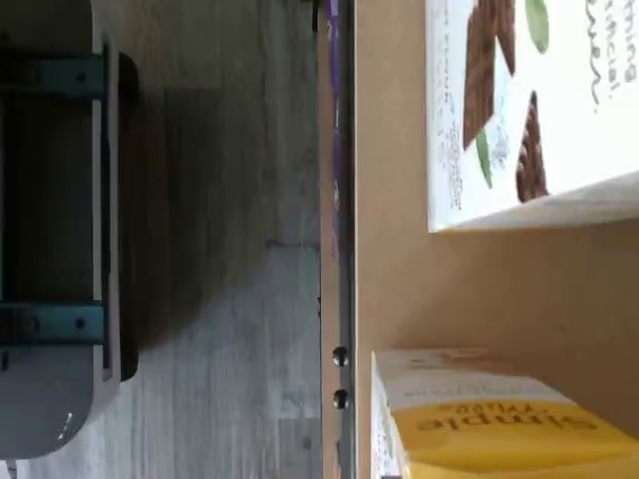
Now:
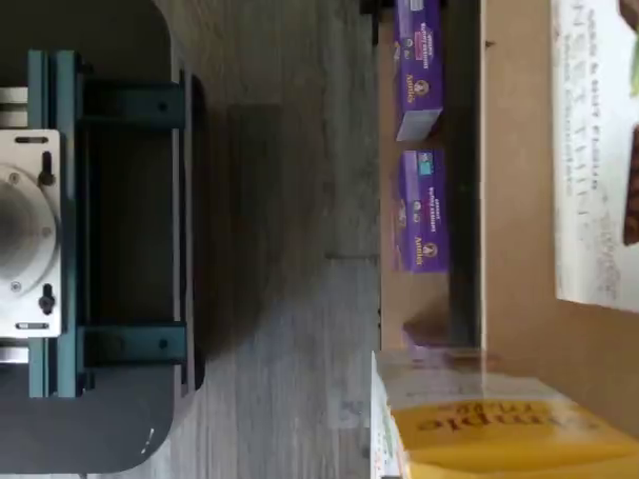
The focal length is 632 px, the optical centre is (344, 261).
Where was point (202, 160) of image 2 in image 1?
[139, 145]
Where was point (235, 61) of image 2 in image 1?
[173, 45]
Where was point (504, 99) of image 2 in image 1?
[375, 27]
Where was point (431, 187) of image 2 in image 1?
hidden
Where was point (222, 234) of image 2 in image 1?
[159, 221]
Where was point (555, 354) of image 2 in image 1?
[427, 288]
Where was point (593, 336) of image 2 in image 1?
[465, 270]
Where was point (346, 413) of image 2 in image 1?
[287, 403]
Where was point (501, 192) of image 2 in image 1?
[373, 122]
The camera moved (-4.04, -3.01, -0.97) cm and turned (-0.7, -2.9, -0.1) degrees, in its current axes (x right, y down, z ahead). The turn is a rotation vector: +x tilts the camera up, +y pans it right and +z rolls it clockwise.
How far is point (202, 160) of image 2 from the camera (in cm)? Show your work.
Match in image 1: (139, 145)
Lens distortion: small
Corrected for the turn = (139, 145) rotated by (0.7, 2.9, 0.1) degrees = (174, 138)
Disparity in x = 174 - 202 = -28 px
Pixels from centre = 174 - 344 = -170 px
Depth = (focal length * move right - pixels from centre * move ahead) / disparity = (632 * (-4.04) - (-170) * (-0.97)) / (-28) = (-2553.28 - 164.9) / (-28) = -2718.18 / (-28) = 97.1 cm
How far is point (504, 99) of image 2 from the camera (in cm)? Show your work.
Match in image 1: (375, 27)
Lens distortion: small
Corrected for the turn = (375, 27) rotated by (0.7, 2.9, 0.1) degrees = (408, 17)
Disparity in x = 408 - 504 = -96 px
Pixels from centre = 408 - 344 = 64 px
Depth = (focal length * move right - pixels from centre * move ahead) / disparity = (632 * (-4.04) - 64 * (-0.97)) / (-96) = (-2553.28 - (-62.08)) / (-96) = -2491.2 / (-96) = 25.9 cm
